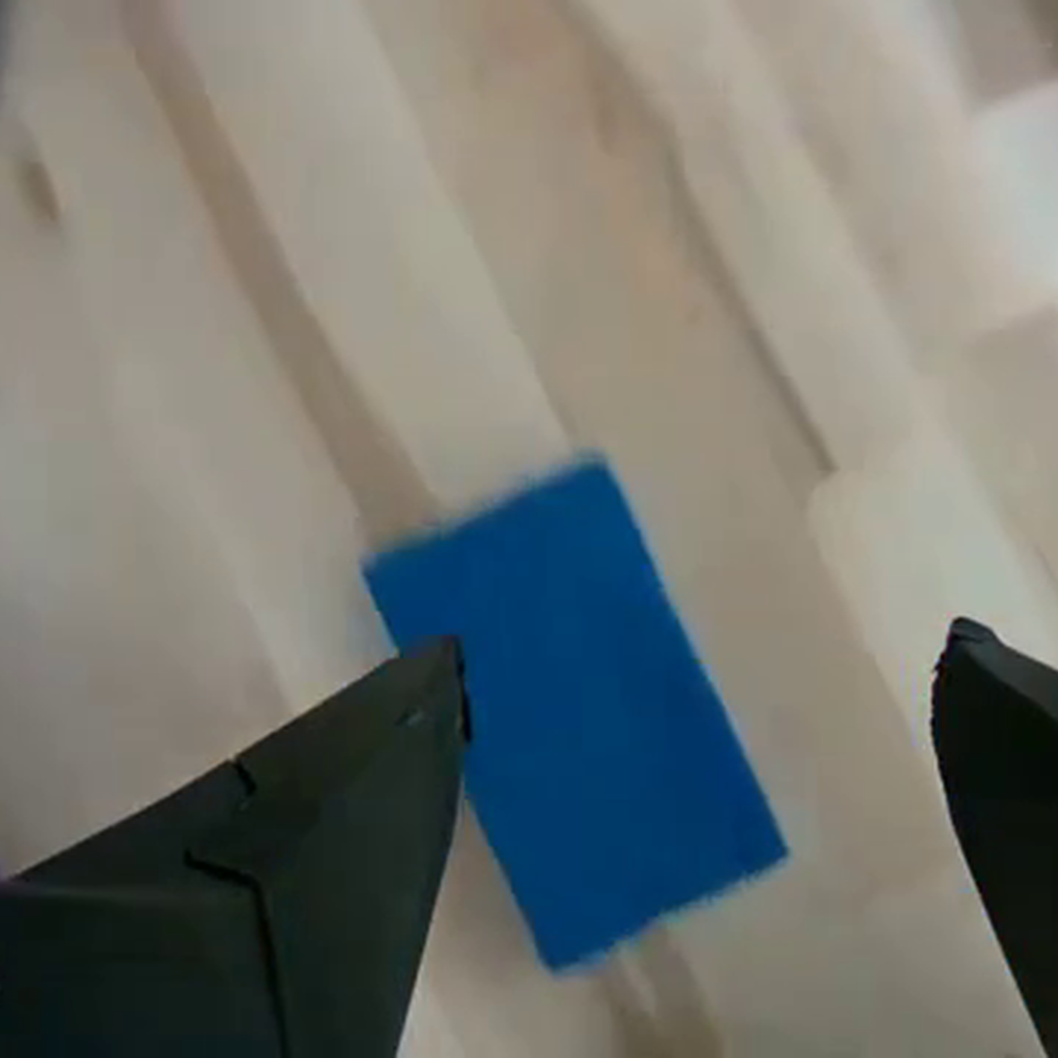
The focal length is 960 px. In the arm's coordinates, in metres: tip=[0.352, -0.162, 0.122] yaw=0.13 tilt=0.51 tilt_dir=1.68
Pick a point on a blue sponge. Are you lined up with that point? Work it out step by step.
Blue sponge: pixel (586, 715)
Spot straight below the gripper: (664, 680)
Error right in the image ≈ -0.018 m
Error up in the image ≈ -0.008 m
Image right, in the arm's axes = (cos(yaw), sin(yaw)) = (cos(0.13), sin(0.13)) = (0.992, 0.130)
Image up, in the arm's axes = (-sin(yaw), cos(yaw)) = (-0.130, 0.992)
Move = error right × image right + error up × image up = -0.018 × (0.992, 0.130) + (-0.008) × (-0.130, 0.992) = (-0.017, -0.010) m
Target = tip + move = (0.352, -0.162) + (-0.017, -0.010) = (0.335, -0.172) m
Distance to move = √((-0.017)² + (-0.010)²) = 0.01972 m
Lined up (within 0.02 m)? 0.01972 < 0.02, so yes
